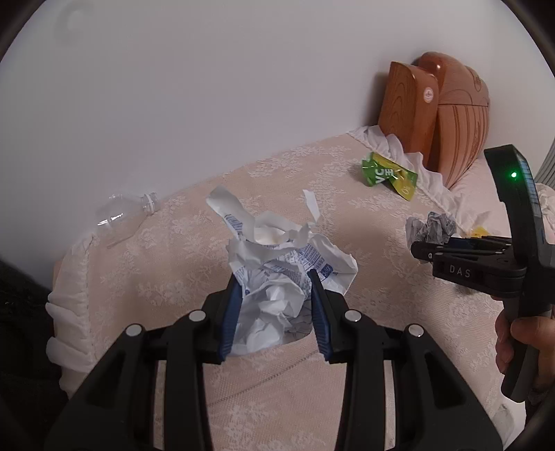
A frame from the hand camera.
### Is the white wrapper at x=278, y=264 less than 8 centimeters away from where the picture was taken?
no

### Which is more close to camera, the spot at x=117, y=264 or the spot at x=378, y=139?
spot at x=117, y=264

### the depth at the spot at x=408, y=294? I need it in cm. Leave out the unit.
21.1

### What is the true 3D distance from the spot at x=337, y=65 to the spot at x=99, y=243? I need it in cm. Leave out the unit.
51.0

